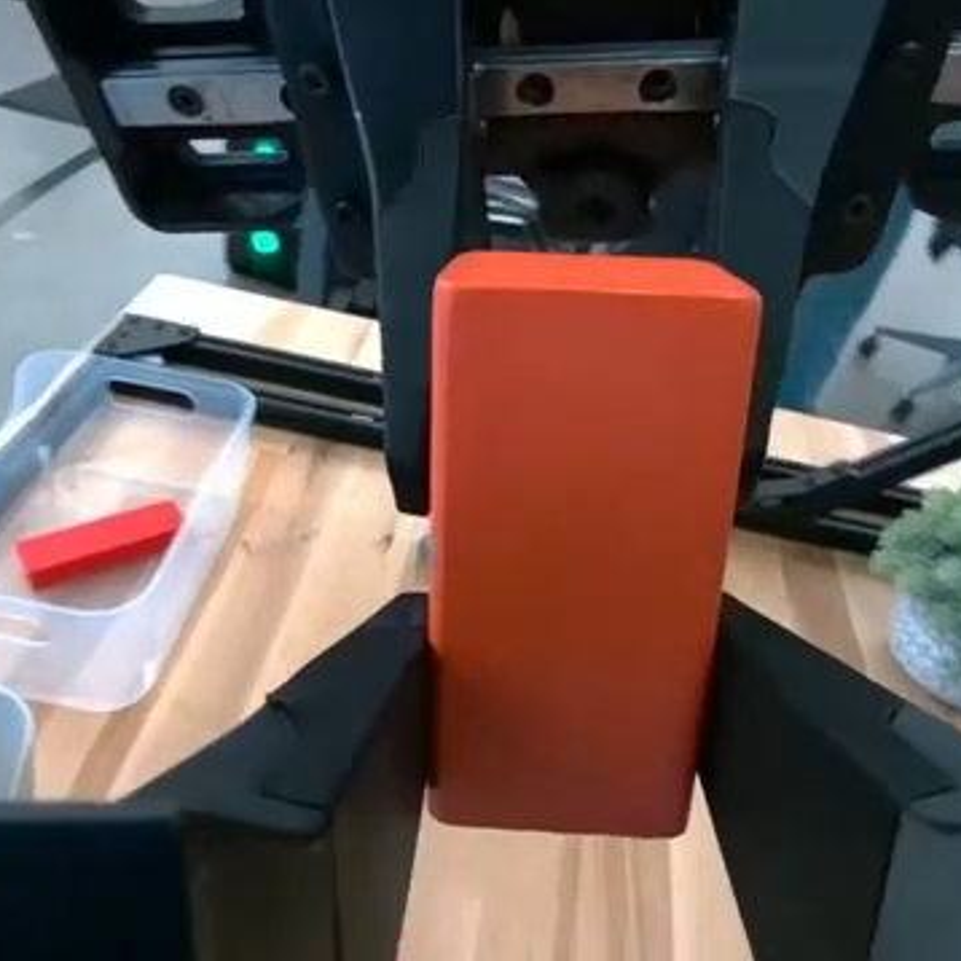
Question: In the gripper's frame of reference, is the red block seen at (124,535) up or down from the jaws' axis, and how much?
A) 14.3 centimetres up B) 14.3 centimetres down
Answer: B

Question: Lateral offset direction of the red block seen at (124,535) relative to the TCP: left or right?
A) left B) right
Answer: A

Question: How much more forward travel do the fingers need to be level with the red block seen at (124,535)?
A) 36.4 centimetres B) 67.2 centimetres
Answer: A

